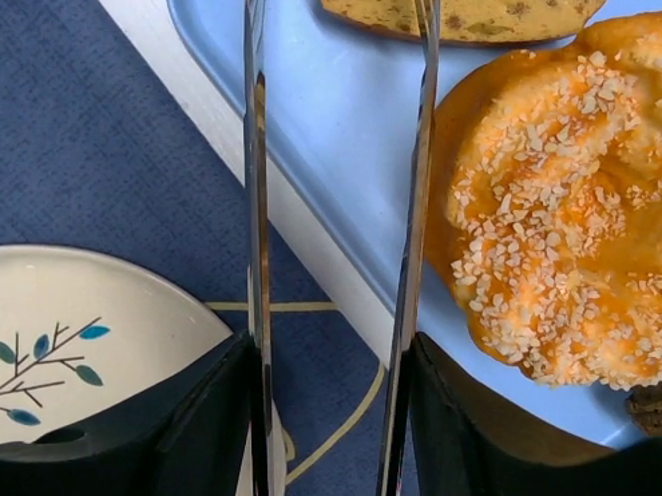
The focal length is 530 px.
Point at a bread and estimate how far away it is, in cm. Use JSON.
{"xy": [557, 272], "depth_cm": 15.8}
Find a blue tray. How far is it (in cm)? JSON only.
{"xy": [343, 95], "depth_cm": 22.3}
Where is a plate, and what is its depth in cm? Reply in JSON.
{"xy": [80, 321], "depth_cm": 22.9}
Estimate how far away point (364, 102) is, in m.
0.224
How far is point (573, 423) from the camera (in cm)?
26.1
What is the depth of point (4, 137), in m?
0.216
